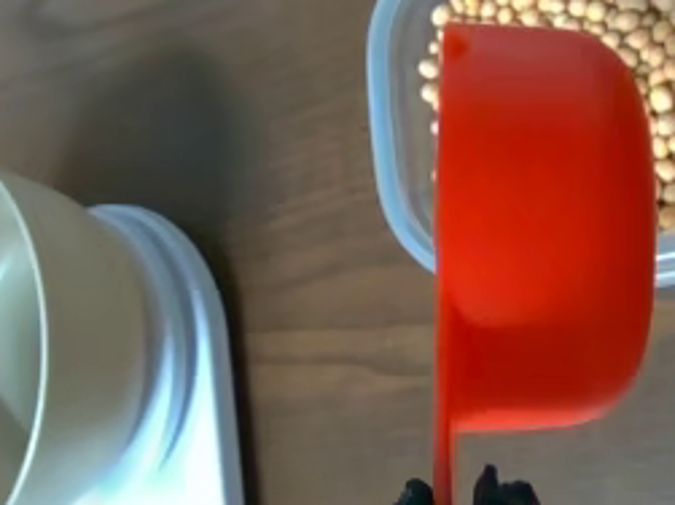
Compare the depth of the surface at (614, 253) and the surface at (291, 248). Which is farther? Return JSON.
=> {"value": "surface at (291, 248)"}
If you measured straight from the surface at (186, 38) to the red scoop located at (541, 216) with a ruler, what would you get, in cm? Return JSON.
=> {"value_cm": 37.7}
Can you tell me which is farther away, the red scoop located at (541, 216) or the surface at (375, 460)? Return JSON.
=> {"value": "surface at (375, 460)"}
nearer the camera? the surface at (332, 205) or the surface at (186, 38)
Return JSON.
=> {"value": "surface at (332, 205)"}
